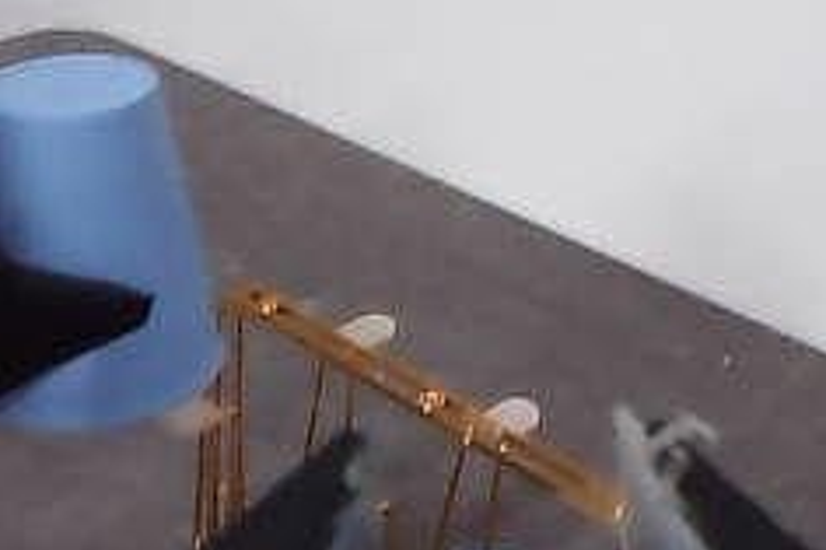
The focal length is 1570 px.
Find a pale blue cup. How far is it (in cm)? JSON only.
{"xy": [85, 197], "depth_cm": 44.4}
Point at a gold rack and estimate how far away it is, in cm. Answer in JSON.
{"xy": [512, 453], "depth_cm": 58.1}
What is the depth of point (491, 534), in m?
0.789
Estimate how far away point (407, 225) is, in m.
1.057
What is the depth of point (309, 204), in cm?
106.3
